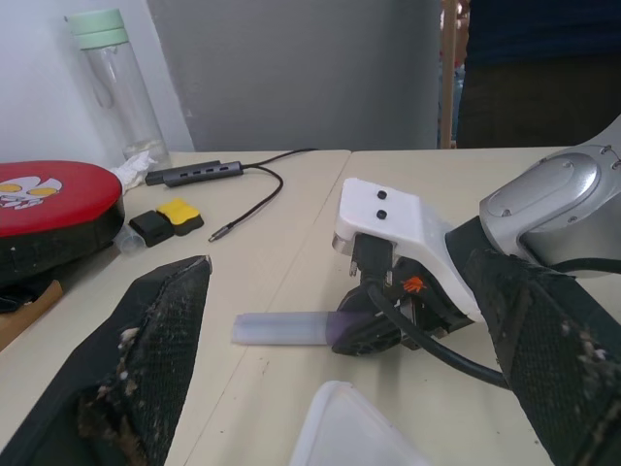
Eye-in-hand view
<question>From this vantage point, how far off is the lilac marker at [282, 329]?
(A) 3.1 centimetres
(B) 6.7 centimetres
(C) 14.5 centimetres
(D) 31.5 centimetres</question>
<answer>(D) 31.5 centimetres</answer>
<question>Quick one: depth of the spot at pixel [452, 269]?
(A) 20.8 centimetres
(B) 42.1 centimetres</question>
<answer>(A) 20.8 centimetres</answer>
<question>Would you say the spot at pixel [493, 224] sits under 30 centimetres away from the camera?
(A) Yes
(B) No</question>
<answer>(A) Yes</answer>
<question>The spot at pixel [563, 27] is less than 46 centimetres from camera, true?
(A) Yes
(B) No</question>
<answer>(B) No</answer>
